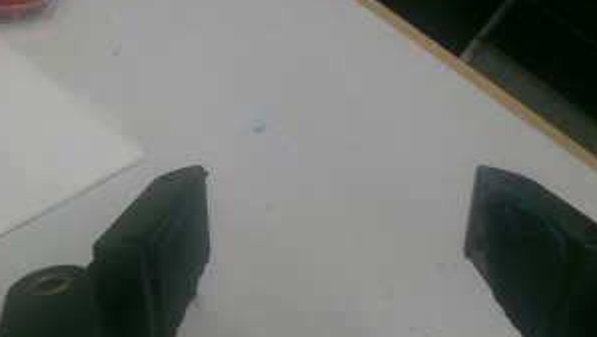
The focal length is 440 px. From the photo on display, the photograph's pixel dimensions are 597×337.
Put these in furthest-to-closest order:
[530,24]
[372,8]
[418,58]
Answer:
[530,24], [372,8], [418,58]

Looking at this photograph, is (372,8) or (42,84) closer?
(42,84)

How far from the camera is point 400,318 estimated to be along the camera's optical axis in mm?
201

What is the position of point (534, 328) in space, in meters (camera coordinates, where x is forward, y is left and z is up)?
(0.076, -0.043, -0.029)

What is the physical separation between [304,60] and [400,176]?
0.121m

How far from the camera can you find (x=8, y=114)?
0.644 ft

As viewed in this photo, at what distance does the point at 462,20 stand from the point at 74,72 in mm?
1649

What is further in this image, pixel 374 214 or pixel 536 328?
pixel 374 214

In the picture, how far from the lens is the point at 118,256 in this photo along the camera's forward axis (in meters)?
0.068

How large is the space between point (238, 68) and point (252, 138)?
6.8 cm

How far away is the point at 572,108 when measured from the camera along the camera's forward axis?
1.492 metres

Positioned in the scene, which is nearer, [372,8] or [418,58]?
[418,58]

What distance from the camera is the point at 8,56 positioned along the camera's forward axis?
220mm

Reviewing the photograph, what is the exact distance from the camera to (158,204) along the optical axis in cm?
8.1

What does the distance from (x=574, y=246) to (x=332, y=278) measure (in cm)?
14.3

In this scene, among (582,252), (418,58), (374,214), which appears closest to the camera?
(582,252)

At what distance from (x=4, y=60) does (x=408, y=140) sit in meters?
0.248

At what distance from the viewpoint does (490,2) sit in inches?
60.79

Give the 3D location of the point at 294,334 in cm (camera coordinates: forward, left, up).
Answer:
(17.5, 0.2, -6.8)

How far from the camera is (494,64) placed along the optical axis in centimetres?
159.8

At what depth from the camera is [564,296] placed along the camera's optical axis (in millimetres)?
69

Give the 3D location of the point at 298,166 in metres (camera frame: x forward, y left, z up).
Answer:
(0.248, 0.000, 0.001)

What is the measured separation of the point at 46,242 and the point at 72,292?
4.60 inches
